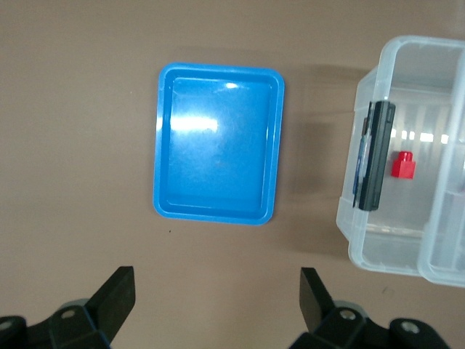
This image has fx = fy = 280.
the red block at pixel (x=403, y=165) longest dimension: 2.4 inches
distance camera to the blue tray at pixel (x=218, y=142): 24.6 inches
